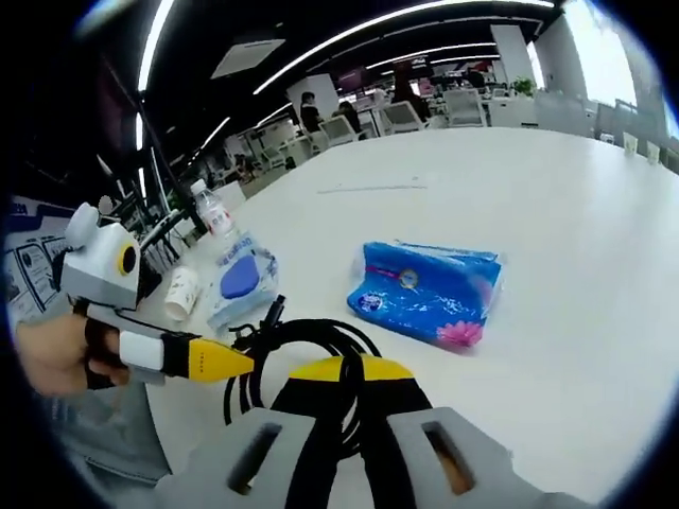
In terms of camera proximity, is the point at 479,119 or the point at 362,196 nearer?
the point at 362,196

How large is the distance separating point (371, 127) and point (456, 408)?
3829mm

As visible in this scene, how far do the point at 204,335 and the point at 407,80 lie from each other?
3124 millimetres

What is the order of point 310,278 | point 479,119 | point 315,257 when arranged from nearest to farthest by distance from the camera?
point 310,278 → point 315,257 → point 479,119

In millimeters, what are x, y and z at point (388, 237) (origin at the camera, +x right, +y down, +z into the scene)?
(53, -28, 290)

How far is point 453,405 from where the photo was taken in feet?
0.37

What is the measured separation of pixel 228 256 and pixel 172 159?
20.282ft

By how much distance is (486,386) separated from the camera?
113 millimetres

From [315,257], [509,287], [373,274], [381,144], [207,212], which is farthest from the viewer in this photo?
[381,144]

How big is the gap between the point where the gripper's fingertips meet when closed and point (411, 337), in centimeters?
5.8

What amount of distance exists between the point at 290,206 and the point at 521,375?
0.56m

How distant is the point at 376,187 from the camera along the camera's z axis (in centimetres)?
44.3

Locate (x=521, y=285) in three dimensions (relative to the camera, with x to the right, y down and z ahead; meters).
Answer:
(0.157, 0.025, 0.159)

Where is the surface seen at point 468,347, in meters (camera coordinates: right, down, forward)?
(0.090, 0.068, 0.142)

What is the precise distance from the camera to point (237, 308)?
0.824 ft

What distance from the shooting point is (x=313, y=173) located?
0.76 m

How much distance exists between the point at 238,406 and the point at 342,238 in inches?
10.23

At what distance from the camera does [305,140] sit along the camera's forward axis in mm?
3794

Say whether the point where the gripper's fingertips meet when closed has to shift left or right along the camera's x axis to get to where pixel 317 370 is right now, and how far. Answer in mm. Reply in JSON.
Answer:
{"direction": "left", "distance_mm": 25}

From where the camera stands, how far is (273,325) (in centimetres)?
15.3

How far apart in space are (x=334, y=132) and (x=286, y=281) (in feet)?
9.60

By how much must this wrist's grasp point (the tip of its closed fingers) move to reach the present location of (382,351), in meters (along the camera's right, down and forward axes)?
(0.016, 0.021, 0.042)

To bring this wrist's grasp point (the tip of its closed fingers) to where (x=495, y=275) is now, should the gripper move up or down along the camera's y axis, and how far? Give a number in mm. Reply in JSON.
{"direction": "up", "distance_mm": 42}

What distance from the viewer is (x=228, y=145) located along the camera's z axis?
15.444 ft

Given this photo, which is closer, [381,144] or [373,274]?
[373,274]

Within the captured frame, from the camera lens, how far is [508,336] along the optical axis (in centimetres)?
13.2
